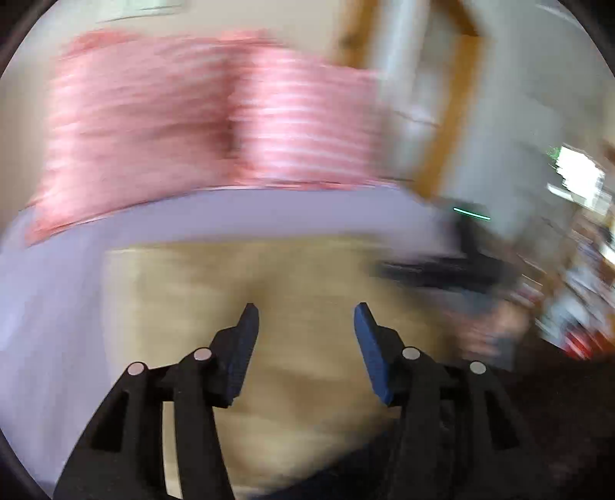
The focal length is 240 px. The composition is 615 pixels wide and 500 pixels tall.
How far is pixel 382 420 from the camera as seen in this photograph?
16.1 centimetres

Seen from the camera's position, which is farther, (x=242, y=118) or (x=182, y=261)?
(x=242, y=118)

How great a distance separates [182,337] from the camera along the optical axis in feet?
0.623

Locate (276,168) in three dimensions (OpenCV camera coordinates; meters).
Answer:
(-0.070, -0.190, 0.513)

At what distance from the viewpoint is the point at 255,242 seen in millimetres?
332

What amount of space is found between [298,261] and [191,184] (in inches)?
10.48

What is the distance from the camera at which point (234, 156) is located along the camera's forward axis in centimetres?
53.9

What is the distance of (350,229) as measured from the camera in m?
0.427

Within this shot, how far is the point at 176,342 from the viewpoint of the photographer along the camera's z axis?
0.184 meters

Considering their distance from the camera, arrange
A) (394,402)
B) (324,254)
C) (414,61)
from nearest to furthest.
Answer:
(394,402) → (324,254) → (414,61)

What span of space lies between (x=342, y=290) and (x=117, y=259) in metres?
0.307

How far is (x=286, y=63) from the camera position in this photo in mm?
437

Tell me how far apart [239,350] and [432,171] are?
188.8cm

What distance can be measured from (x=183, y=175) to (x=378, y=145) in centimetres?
54.7

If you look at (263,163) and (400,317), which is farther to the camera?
(263,163)

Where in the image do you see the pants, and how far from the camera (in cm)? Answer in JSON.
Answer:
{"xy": [308, 269], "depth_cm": 30.9}

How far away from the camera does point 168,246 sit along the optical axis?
0.932 ft

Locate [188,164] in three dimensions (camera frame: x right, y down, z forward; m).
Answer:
(-0.226, -0.167, 0.389)
